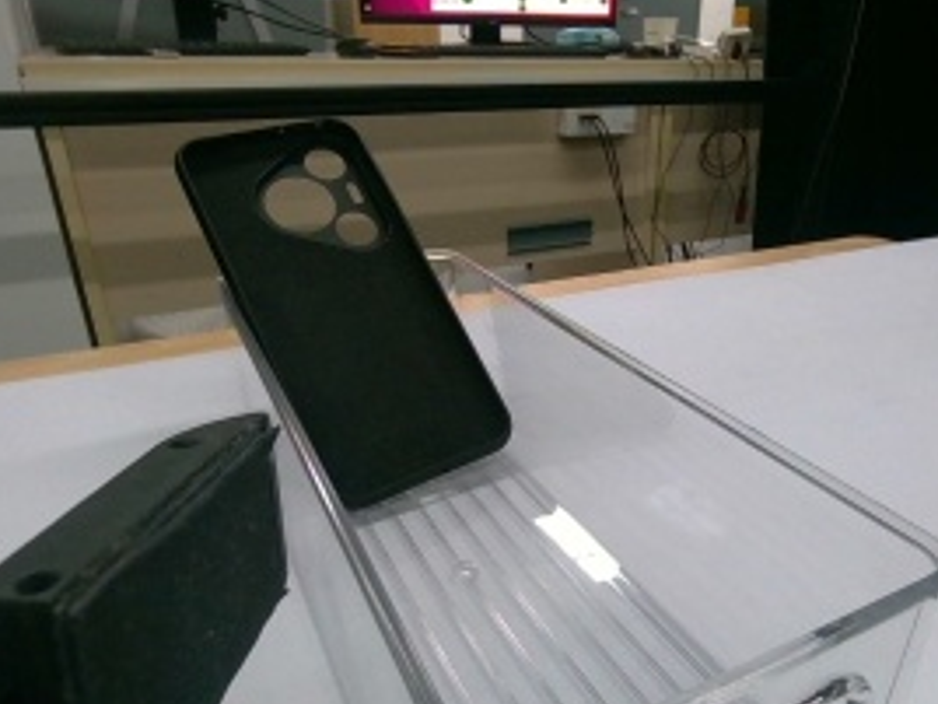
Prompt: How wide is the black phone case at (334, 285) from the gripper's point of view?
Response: 3.0 inches.

